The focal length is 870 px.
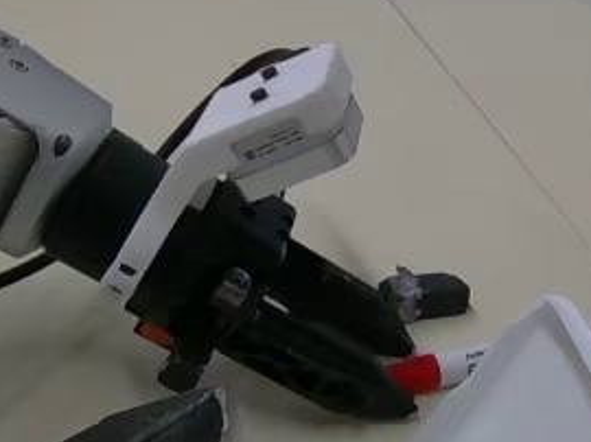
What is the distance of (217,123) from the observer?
0.270 meters

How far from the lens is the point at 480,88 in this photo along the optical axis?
56.7 centimetres

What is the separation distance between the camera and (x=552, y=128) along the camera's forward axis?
524 millimetres

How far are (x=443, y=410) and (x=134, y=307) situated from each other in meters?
0.107

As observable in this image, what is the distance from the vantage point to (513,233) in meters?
0.424

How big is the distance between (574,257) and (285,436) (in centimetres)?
18.1

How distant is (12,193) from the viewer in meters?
0.287

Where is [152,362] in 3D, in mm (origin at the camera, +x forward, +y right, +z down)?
(342, -54, 55)

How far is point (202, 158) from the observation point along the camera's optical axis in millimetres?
269

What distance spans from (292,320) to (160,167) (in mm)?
68

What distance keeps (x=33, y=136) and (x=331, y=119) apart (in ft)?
0.294

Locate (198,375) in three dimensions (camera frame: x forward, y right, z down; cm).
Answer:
(30.6, -3.3, 5.4)

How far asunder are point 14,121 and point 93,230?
0.134ft

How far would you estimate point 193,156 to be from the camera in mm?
270

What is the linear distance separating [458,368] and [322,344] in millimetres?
64

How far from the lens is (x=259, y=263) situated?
0.294 m

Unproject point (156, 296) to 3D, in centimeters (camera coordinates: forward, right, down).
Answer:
(29.1, -4.4, 2.5)

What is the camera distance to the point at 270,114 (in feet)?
0.854
